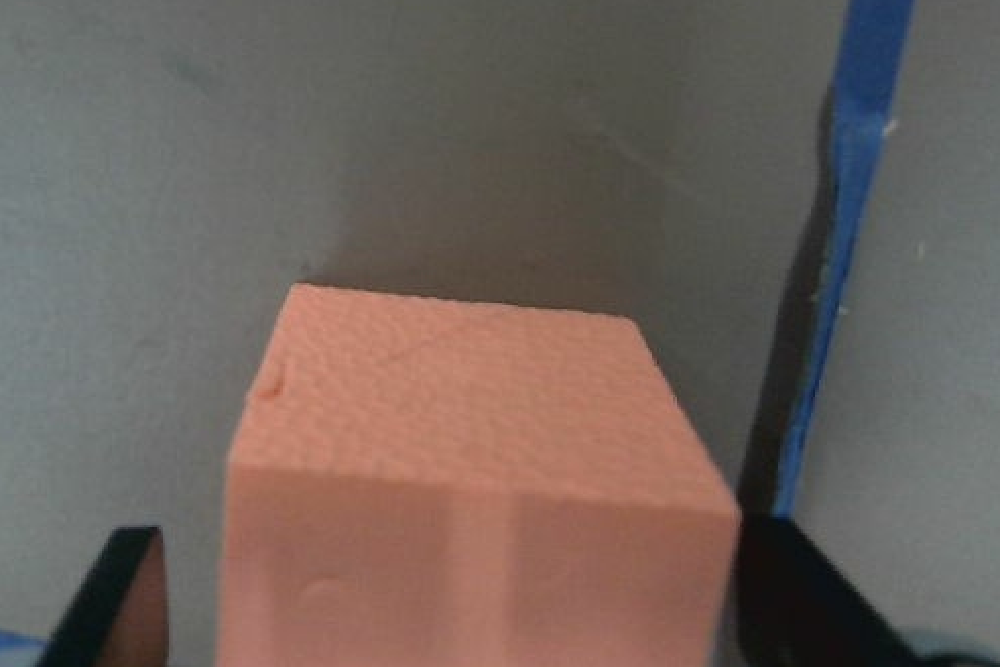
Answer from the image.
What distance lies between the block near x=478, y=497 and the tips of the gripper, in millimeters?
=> ~63 mm.
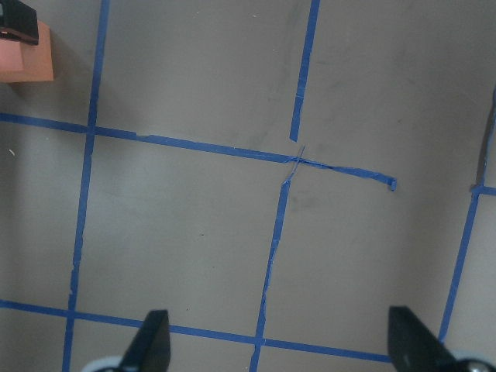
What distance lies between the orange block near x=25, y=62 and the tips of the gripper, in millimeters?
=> ~365 mm.
